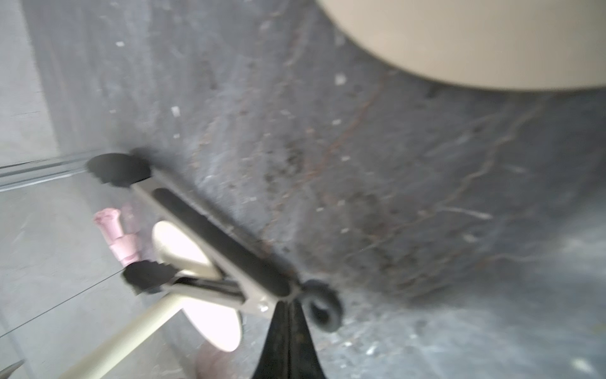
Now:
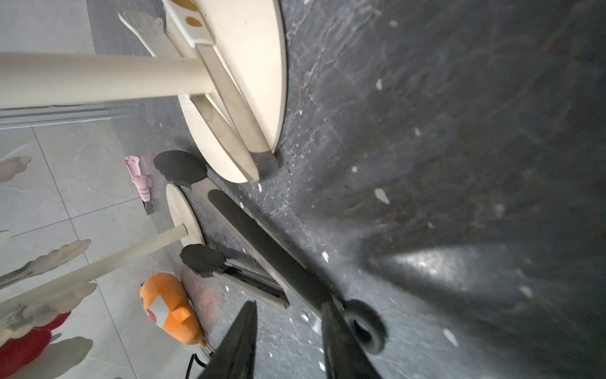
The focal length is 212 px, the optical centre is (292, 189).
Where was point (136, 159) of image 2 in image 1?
[114, 213]
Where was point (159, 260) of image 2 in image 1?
[157, 356]
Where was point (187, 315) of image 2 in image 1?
out of view
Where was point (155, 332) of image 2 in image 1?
out of view
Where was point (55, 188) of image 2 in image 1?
out of view
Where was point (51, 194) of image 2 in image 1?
out of view
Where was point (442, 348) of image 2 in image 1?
out of view
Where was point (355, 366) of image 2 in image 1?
on the gripper
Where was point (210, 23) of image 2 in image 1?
out of view
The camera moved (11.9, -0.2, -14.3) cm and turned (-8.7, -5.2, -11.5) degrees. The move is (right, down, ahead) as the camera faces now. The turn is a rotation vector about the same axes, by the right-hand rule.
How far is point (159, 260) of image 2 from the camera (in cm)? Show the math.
In image 1: (157, 356)
Lens distortion: small, but non-square pixels can throw off triangulation
Estimated depth: about 71.1 cm
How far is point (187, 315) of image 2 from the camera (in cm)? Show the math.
In image 1: out of view, so can't triangulate
Estimated depth: about 52.6 cm
